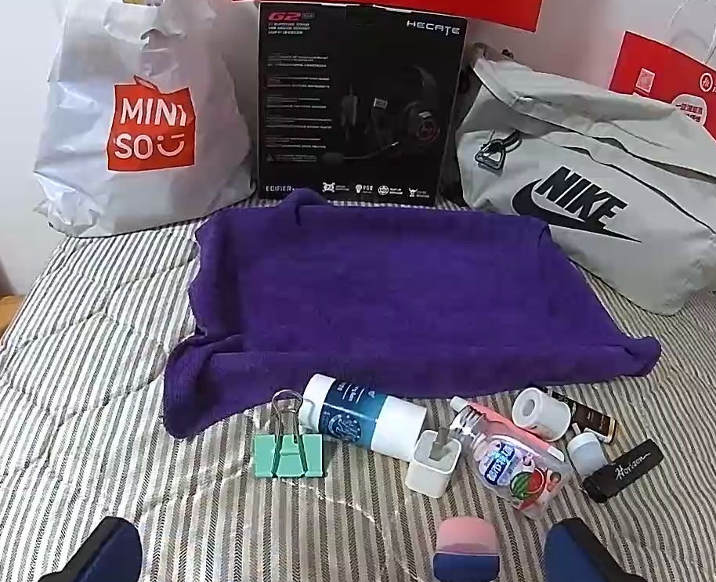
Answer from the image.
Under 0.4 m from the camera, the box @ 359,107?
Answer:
Nope.
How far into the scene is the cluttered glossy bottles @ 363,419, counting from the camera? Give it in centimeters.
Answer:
28.1 cm.
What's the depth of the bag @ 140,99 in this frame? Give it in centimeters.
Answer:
39.5 cm.
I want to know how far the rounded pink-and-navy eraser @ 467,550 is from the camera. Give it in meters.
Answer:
0.225 m.
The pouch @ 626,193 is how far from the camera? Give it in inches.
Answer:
17.2 in.
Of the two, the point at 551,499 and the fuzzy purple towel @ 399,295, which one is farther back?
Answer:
The fuzzy purple towel @ 399,295.
